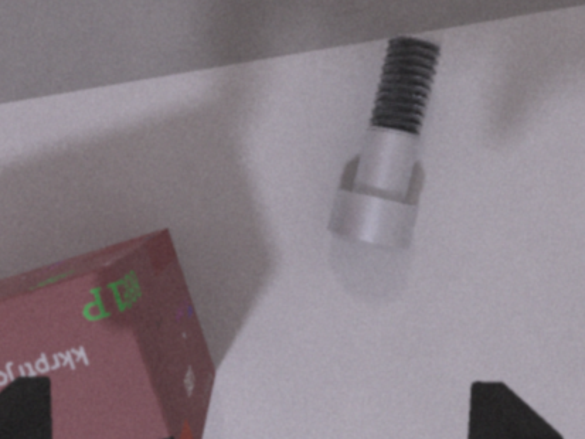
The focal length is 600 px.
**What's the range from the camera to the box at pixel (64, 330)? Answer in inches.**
About 6 inches

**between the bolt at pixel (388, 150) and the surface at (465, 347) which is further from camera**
The surface at (465, 347)

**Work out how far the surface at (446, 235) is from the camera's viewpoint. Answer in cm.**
About 24 centimetres

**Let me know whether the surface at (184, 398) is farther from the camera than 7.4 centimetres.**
Yes

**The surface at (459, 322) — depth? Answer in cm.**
About 25 centimetres

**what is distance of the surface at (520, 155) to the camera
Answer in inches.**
About 9 inches

